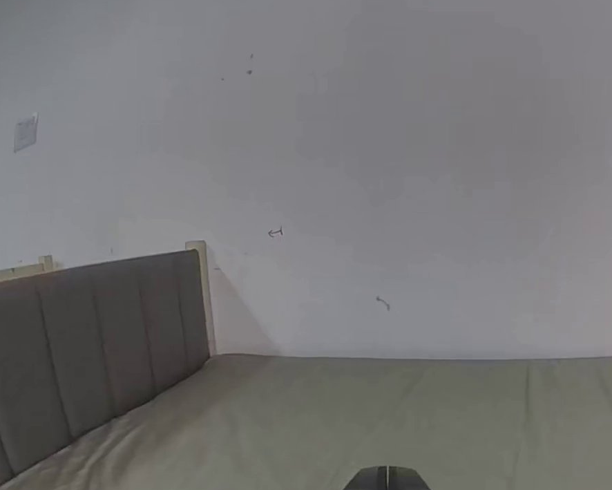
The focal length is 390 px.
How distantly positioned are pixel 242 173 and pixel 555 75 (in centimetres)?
102.3

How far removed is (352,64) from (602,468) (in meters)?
1.214

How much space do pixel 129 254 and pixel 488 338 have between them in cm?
131.7

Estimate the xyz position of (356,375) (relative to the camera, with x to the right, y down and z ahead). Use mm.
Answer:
(130, 348, 999)

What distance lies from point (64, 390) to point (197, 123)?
95.5 centimetres

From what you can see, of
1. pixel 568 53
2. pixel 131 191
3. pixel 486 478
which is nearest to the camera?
pixel 486 478

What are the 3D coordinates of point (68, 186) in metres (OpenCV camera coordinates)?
(-1.059, -0.286, 1.562)

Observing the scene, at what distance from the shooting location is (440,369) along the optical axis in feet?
3.233

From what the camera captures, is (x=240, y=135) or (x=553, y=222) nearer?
(x=553, y=222)

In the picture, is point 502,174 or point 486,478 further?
point 502,174

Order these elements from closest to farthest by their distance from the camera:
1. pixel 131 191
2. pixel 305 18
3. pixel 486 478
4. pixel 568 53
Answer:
pixel 486 478 < pixel 568 53 < pixel 305 18 < pixel 131 191

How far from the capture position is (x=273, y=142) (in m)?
1.239

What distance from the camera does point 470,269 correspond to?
1.060 m

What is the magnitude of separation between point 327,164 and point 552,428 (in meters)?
0.935

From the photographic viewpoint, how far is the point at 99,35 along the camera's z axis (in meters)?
1.501

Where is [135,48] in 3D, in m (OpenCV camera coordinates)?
(-0.722, -0.810, 1.425)

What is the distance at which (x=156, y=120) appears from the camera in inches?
54.69

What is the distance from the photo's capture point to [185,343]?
1142 mm

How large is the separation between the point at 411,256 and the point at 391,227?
106 mm

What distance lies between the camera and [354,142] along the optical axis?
3.791ft

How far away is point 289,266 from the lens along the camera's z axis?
4.066ft

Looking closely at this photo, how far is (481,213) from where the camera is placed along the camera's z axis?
1.043 metres
